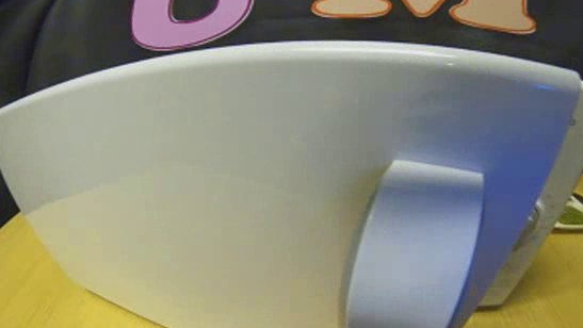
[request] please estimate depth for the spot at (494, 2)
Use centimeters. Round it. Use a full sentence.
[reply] The spot at (494, 2) has a depth from the camera of 42cm.
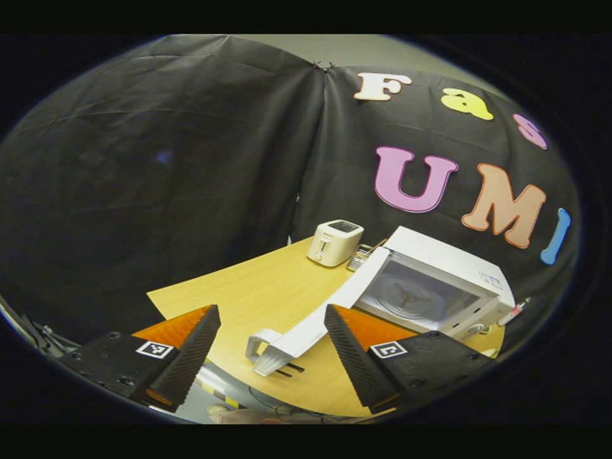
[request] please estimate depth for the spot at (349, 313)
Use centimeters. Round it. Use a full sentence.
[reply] The spot at (349, 313) has a depth from the camera of 13cm.
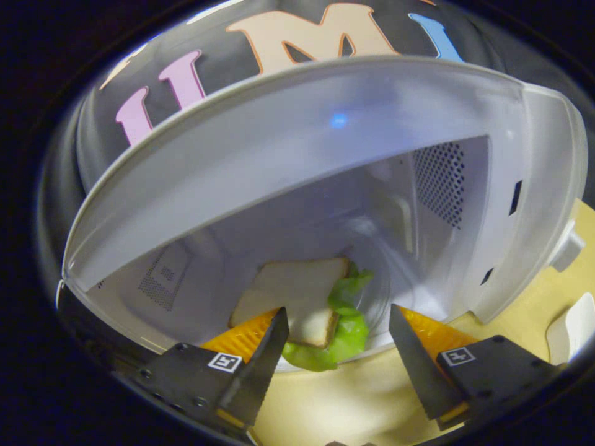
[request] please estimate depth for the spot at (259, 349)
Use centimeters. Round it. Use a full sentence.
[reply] The spot at (259, 349) has a depth from the camera of 8cm.
